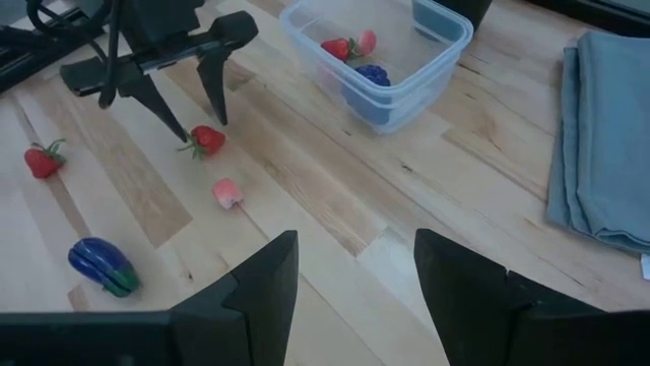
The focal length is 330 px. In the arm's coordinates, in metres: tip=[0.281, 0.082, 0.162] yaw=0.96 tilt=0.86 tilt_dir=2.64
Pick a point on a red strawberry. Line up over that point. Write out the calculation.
Red strawberry: at (206, 138)
Where the gripper would land: (366, 312)
Gap right in the picture ~ -0.162 m
Gap up in the picture ~ 0.175 m
Picture right, in the arm's axes = (cos(yaw), sin(yaw)) = (cos(0.96), sin(0.96)) = (0.574, 0.819)
Picture up, in the arm's axes = (-sin(yaw), cos(yaw)) = (-0.819, 0.574)
Move = gap right * picture right + gap up * picture up = -0.162 * (0.574, 0.819) + 0.175 * (-0.819, 0.574) = (-0.236, -0.032) m
Goal = tip + move = (0.281, 0.082) + (-0.236, -0.032) = (0.045, 0.050) m
Distance to move = sqrt((-0.236)**2 + (-0.032)**2) = 0.238 m
Lined up before moving (within 0.02 m)? 0.238 >= 0.02, so no
